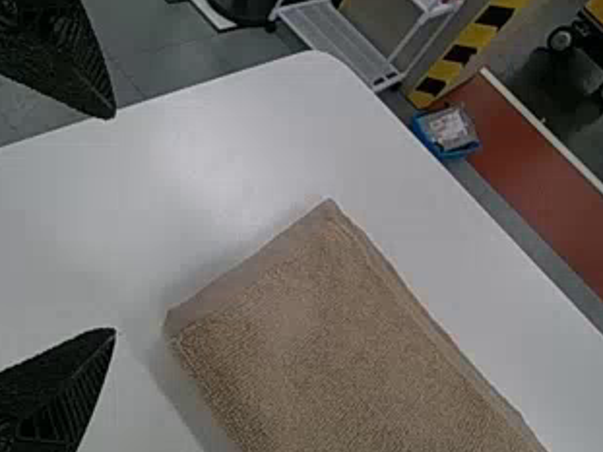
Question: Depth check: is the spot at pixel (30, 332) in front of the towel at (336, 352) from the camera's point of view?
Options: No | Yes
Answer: Yes

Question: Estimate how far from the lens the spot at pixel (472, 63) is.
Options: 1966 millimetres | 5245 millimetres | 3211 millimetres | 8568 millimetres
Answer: 1966 millimetres

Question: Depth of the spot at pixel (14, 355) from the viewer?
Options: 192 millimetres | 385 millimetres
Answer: 192 millimetres

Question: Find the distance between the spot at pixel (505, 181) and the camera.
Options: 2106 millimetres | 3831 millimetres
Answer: 2106 millimetres

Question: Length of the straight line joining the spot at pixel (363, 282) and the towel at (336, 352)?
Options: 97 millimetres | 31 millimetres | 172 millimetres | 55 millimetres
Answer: 55 millimetres

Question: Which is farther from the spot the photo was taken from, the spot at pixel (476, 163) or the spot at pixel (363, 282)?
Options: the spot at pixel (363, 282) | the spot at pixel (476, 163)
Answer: the spot at pixel (476, 163)

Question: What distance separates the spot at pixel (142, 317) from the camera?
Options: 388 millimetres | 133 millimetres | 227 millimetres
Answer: 227 millimetres

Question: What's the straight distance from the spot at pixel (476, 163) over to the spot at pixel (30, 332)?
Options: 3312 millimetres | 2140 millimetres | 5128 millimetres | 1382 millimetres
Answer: 2140 millimetres

